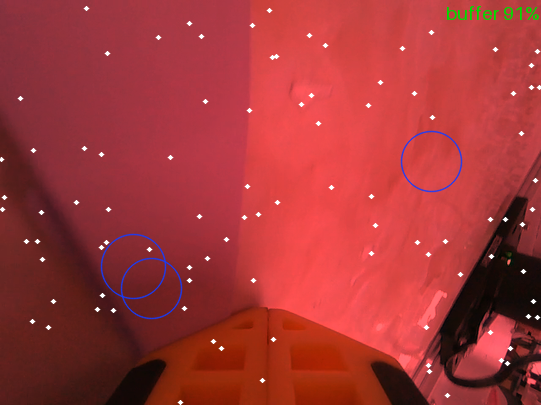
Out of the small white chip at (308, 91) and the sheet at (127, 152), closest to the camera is the sheet.
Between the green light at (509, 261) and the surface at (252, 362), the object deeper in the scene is the green light at (509, 261).
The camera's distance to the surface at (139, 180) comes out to 6.0cm.
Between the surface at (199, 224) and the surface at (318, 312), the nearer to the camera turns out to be the surface at (199, 224).
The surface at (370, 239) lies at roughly 13.2cm from the camera.
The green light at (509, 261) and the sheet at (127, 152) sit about 34.7cm from each other.
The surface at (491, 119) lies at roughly 21.1cm from the camera.
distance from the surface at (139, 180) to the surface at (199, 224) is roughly 1.7cm
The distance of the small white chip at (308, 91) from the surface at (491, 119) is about 18.5cm.
